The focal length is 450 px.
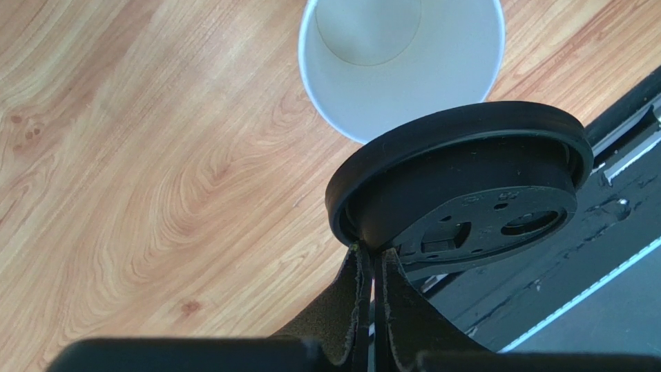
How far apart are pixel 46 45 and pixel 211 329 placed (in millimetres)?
239

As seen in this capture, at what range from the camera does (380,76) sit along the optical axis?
268mm

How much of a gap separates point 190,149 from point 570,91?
0.263 m

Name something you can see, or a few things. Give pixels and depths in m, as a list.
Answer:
- takeout coffee cup [400, 41]: 0.272 m
- round black lid [461, 186]: 0.118 m

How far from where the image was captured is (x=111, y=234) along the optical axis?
12.83 inches

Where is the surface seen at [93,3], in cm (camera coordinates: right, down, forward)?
(-12.4, -9.6, 25.0)

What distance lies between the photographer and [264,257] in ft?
1.154

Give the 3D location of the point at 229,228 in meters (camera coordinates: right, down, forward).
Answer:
(-0.072, 0.031, 0.334)

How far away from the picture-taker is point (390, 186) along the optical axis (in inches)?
5.03

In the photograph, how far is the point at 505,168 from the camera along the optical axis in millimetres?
118

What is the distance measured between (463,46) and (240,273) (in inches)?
9.38

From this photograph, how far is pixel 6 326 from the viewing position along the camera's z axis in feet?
1.178

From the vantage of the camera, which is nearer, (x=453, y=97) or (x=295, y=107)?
(x=453, y=97)

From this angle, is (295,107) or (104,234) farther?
(104,234)

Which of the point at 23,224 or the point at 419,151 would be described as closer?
the point at 419,151

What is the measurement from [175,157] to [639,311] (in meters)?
0.471

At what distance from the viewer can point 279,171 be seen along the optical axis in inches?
12.34

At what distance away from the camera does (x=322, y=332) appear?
76 mm
